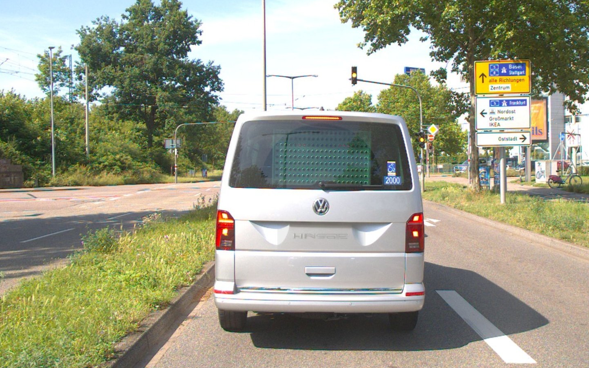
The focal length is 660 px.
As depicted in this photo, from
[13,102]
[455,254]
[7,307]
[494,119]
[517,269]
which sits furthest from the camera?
[13,102]

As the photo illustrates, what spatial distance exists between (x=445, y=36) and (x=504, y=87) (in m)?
3.17

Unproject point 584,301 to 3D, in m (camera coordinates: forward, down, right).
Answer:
(7.40, 1.29, 3.32)

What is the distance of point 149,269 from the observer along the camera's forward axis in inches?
281

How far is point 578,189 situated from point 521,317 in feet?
86.1

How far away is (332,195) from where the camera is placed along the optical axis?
5657mm

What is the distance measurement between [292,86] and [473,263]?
58237mm

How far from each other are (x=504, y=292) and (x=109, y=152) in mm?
54540

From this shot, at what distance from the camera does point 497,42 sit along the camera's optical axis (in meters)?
25.5

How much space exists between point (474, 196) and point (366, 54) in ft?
22.8

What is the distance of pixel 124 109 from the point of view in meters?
80.1

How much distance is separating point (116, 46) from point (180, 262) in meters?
74.3

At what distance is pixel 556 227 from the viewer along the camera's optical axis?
14.2 m

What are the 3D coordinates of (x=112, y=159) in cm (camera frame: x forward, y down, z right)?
(5815, -204, -1572)

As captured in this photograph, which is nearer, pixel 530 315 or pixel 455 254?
pixel 530 315

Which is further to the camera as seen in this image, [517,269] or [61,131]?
[61,131]

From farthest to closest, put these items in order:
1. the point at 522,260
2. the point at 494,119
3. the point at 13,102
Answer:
the point at 13,102 → the point at 494,119 → the point at 522,260

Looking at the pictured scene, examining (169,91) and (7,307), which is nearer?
(7,307)

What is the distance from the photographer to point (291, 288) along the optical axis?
213 inches

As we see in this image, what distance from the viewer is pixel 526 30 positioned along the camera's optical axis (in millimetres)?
22856

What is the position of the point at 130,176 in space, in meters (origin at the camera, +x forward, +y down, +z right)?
(57.75, -0.63, -14.09)

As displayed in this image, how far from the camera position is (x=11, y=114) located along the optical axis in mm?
51898

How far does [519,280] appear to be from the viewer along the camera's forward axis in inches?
345
